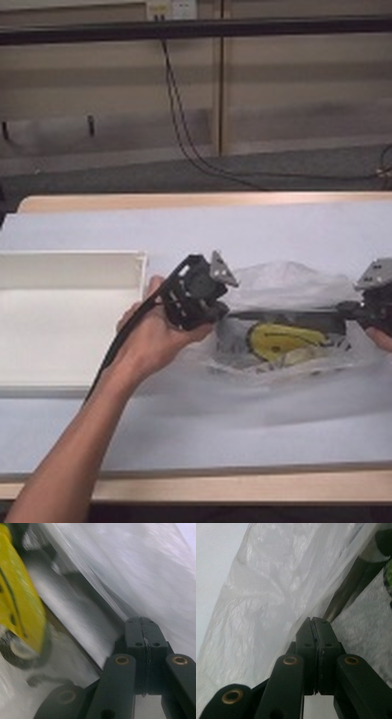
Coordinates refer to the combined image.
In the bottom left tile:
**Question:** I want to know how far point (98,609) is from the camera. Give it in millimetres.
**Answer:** 148 millimetres

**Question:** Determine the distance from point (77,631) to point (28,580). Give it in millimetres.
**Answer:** 49 millimetres

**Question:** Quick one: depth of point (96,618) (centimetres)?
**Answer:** 14.5 centimetres

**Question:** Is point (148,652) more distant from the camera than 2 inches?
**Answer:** Yep

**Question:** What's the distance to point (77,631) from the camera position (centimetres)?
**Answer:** 13.7 centimetres

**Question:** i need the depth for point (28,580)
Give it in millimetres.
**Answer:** 110 millimetres

